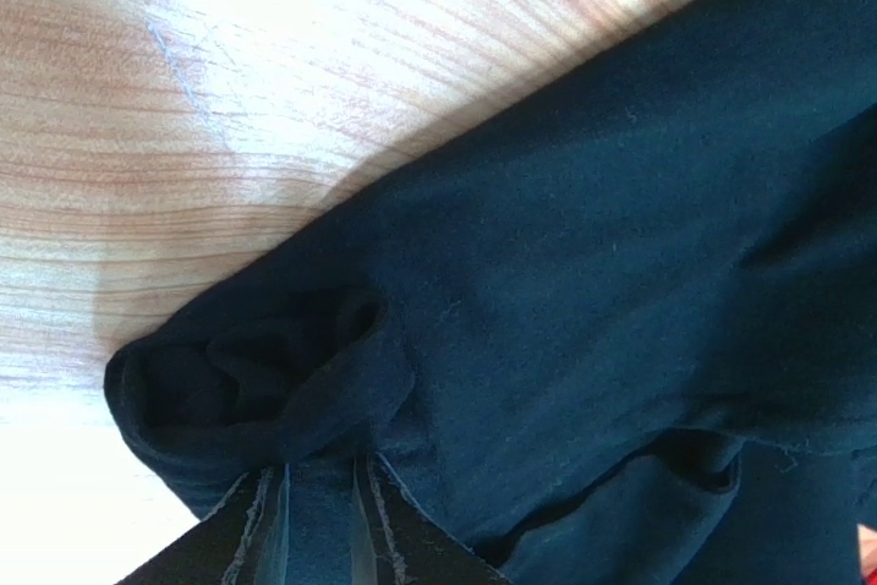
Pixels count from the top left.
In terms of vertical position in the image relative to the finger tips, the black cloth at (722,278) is further up.
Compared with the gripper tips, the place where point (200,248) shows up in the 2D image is higher.
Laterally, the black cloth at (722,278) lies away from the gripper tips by 10 cm to the right.
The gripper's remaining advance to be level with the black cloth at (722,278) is 6 cm.
